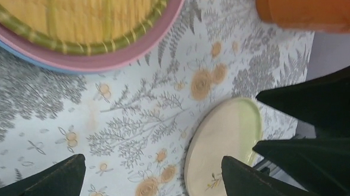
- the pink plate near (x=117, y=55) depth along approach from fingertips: 10.8 cm
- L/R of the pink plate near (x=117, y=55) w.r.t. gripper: Left
